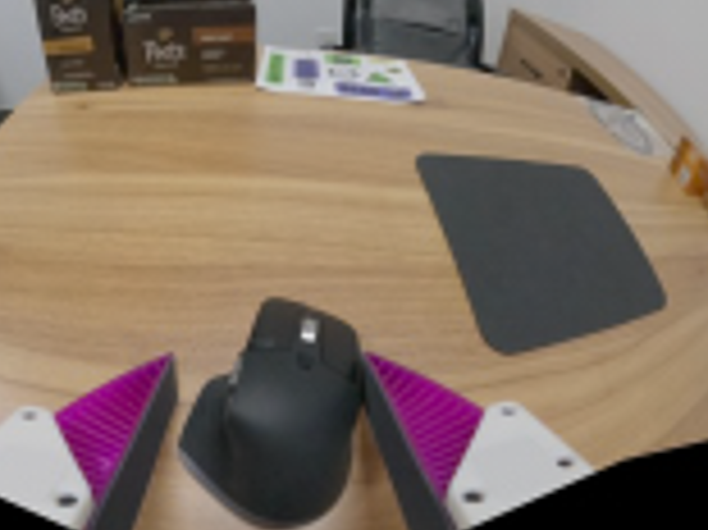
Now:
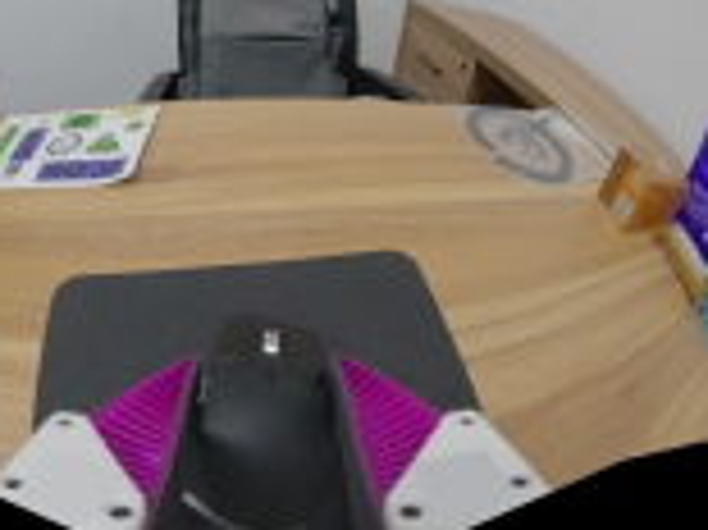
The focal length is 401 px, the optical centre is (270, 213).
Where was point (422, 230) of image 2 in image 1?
[590, 162]
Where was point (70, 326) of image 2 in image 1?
[441, 180]
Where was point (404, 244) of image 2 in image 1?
[587, 165]
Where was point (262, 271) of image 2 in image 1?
[530, 165]
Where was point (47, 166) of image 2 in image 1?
[341, 84]
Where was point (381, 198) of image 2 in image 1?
[565, 141]
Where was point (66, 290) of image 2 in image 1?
[424, 160]
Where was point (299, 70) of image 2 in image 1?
[446, 57]
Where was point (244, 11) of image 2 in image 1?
[405, 2]
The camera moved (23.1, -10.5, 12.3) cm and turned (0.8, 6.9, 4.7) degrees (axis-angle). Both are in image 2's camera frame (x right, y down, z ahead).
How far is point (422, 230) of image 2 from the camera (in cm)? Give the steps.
Match in image 1: (590, 162)
Lens distortion: too large to triangulate
Depth ≈ 30.7 cm
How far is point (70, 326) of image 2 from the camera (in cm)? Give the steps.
Match in image 1: (441, 180)
Lens distortion: too large to triangulate
Depth ≈ 21.9 cm
